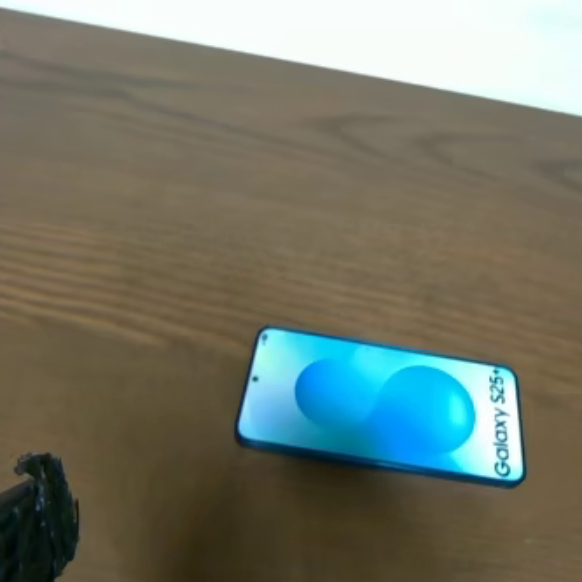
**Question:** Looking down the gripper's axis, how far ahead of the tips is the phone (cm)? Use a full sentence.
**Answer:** Counting only the direction the gripper points, the phone is ahead of the jaw tips by 19.2 cm.

